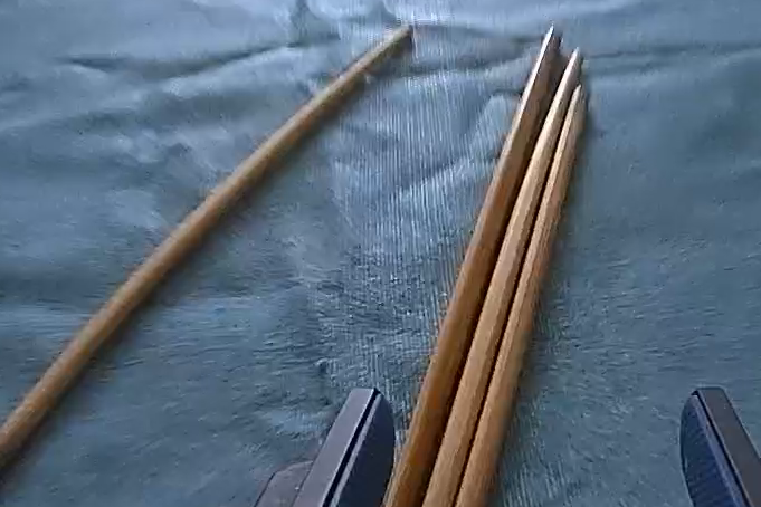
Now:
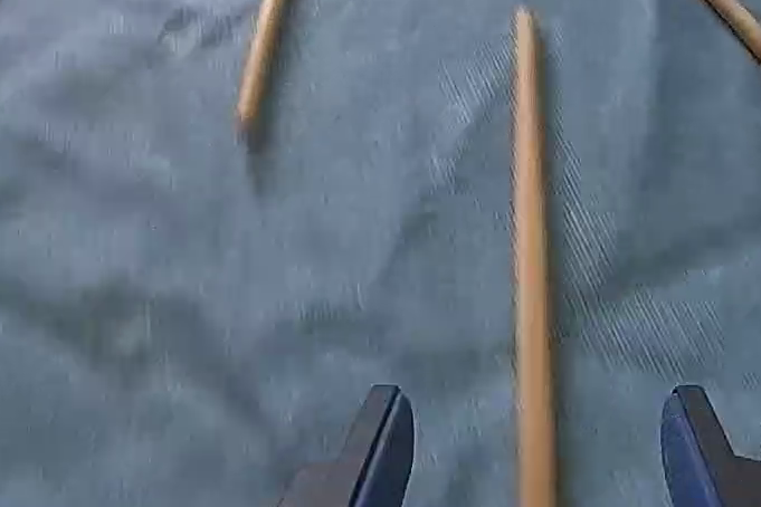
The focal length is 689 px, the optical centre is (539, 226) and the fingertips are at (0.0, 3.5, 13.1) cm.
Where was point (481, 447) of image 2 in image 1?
out of view
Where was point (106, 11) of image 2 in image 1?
[240, 452]
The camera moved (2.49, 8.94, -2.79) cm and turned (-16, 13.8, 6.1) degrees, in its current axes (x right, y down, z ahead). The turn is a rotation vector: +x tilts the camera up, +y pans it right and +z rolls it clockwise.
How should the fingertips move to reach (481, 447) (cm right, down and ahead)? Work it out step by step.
Same point in image 1: out of view, so can't triangulate
Depth ≈ 14.3 cm
Right of the camera ≈ -1.3 cm
Down from the camera ≈ 4.8 cm
Offset = (right, down, depth) − fingertips = (-1.3, 4.8, 14.3) − (0.0, 3.5, 13.1) = (-1.3, 1.3, 1.2) cm
Between the fingers? maybe
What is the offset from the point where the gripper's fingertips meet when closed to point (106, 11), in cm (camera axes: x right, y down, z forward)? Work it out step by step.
Same point in image 1: (240, 452)
Lens distortion: too large to triangulate
Depth ≈ 17.3 cm
Right of the camera ≈ -13.2 cm
Down from the camera ≈ -6.6 cm
Offset = (right, down, depth) − fingertips = (-13.2, -6.6, 17.3) − (0.0, 3.5, 13.1) = (-13.2, -10.1, 4.2) cm
Between the fingers? no
